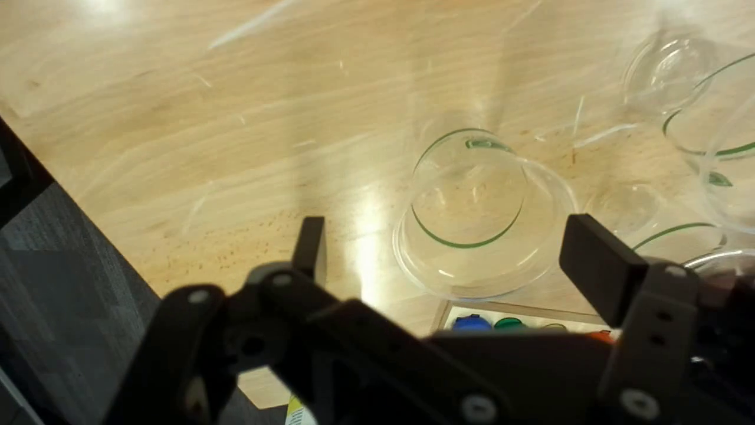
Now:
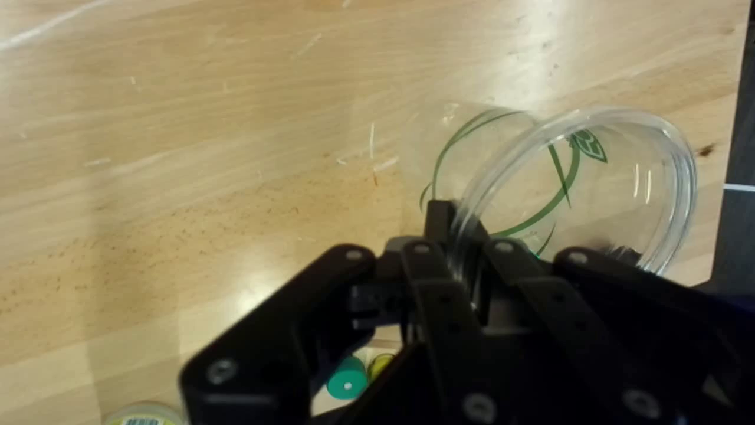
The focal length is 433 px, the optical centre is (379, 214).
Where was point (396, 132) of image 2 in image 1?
[606, 106]
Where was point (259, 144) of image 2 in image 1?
[456, 123]
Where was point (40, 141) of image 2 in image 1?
[256, 125]
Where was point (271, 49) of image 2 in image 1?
[480, 23]
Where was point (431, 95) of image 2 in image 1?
[656, 64]
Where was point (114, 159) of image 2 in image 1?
[319, 140]
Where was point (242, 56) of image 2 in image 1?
[449, 32]
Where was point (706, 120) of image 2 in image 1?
out of view
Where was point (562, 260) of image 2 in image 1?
on the gripper
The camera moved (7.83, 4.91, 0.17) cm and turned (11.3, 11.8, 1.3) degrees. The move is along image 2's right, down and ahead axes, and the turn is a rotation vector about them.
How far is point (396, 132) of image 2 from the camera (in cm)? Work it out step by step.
In image 1: (606, 106)
Lens distortion: small
With the camera's turn undone = (606, 106) rotated by (-11.3, -11.8, -1.3) degrees = (496, 195)
Parallax in x = 496 − 396 = 100 px
Pixels from centre = 496 − 379 = 117 px
Depth = (focal length × move right − pixels from centre × move ahead) ÷ parallax = (433 × 7.83 − 117 × 0.17) ÷ 100 = (3390.39 − 19.89) ÷ 100 = 3370.5 ÷ 100 = 33.7 cm
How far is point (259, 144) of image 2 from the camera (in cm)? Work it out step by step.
In image 1: (456, 123)
Lens distortion: small
With the camera's turn undone = (456, 123) rotated by (-11.3, -11.8, -1.3) degrees = (364, 210)
Parallax in x = 364 − 259 = 105 px
Pixels from centre = 364 − 379 = -15 px
Depth = (focal length × move right − pixels from centre × move ahead) ÷ parallax = (433 × 7.83 − (-15) × 0.17) ÷ 105 = (3390.39 − (-2.55)) ÷ 105 = 3392.94 ÷ 105 = 32.3 cm
